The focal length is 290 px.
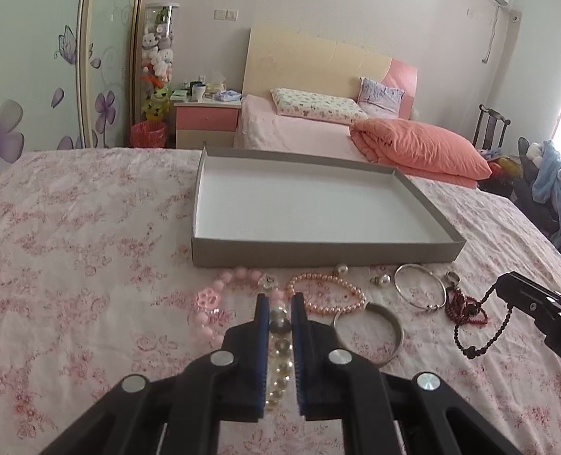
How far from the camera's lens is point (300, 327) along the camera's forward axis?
9.1cm

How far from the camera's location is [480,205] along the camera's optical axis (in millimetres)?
519

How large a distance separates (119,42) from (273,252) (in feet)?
6.54

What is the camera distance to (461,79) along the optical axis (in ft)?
7.29

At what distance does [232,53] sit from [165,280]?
2163mm

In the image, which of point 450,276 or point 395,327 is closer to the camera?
point 395,327

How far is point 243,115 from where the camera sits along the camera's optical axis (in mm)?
1766

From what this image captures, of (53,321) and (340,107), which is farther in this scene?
(340,107)

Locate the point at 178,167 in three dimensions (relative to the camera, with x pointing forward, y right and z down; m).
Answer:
(0.410, -0.155, -0.092)

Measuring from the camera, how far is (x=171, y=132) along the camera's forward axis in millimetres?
1945

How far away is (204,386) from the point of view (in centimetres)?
6.0

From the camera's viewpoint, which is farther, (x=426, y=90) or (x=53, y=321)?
(x=426, y=90)

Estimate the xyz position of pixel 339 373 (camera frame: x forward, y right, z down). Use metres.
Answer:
(0.067, 0.015, 0.038)

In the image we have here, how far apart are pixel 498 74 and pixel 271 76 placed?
253.8cm

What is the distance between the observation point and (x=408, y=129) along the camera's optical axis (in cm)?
128.4

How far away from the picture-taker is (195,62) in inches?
73.74

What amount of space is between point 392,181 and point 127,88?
6.826 feet
